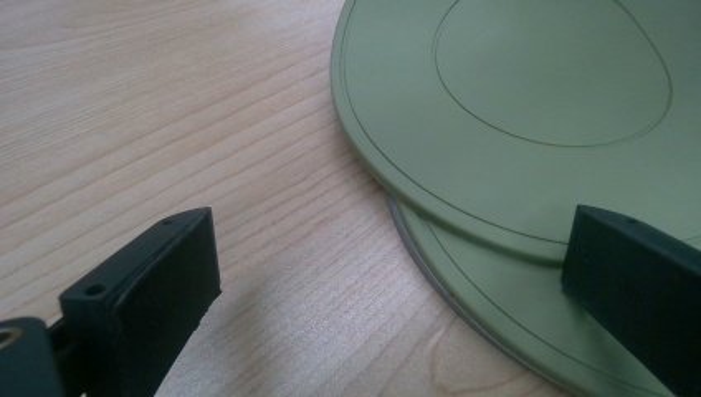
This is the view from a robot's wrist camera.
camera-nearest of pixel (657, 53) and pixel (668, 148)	pixel (668, 148)
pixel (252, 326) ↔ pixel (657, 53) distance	16 cm
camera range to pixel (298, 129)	14 cm
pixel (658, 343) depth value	6 cm
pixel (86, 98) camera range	16 cm
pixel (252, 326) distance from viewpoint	10 cm
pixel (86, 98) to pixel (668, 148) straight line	22 cm
